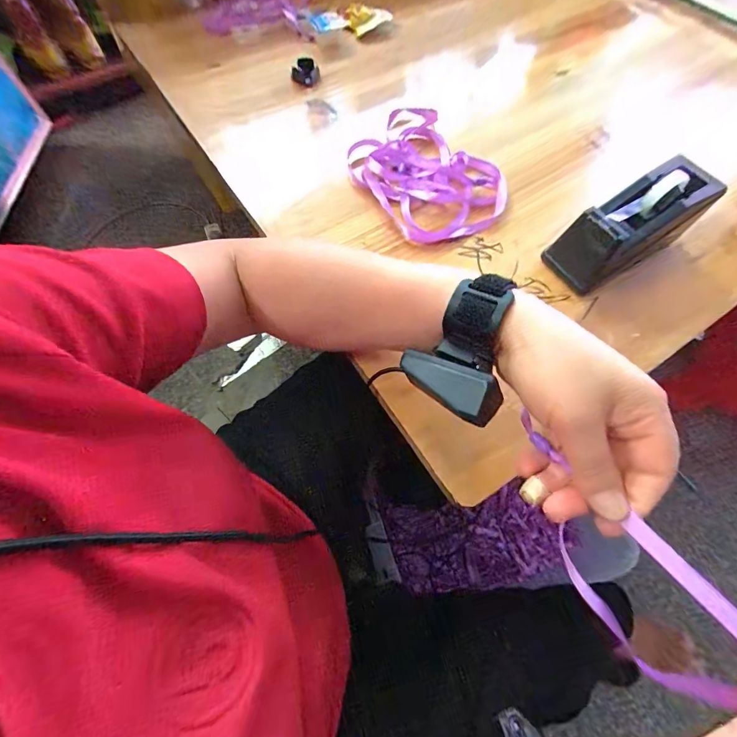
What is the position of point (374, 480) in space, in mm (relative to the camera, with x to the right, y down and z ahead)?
(12, 238, 781)

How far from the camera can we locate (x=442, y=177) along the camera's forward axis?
424 mm

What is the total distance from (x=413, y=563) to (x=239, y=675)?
0.658 m

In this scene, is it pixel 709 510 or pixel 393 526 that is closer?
pixel 393 526

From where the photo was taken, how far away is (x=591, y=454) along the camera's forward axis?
19.8 cm

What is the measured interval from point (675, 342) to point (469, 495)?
25.6 centimetres

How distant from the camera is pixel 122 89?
1.594 m

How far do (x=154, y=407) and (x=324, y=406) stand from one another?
19.25 inches

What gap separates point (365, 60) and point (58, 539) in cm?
67.4

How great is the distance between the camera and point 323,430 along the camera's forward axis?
2.363 ft

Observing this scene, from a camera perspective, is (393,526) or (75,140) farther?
(75,140)

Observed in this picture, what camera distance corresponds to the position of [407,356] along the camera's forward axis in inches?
10.29

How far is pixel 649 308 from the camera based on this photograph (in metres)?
0.367

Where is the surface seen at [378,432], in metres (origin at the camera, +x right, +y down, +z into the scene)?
(0.020, 0.130, 0.747)

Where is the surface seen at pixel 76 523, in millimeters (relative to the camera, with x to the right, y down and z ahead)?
(-132, 70, 164)

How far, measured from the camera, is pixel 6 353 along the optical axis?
159mm

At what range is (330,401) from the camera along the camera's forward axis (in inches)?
27.69

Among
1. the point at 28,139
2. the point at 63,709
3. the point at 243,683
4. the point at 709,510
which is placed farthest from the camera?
the point at 28,139

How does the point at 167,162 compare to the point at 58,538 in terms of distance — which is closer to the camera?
the point at 58,538

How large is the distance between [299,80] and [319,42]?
3.24 inches

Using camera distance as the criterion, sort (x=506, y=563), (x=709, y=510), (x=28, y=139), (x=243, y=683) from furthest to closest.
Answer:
1. (x=28, y=139)
2. (x=709, y=510)
3. (x=506, y=563)
4. (x=243, y=683)

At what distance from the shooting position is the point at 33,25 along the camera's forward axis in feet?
5.542

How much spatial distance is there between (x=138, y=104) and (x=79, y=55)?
694 mm
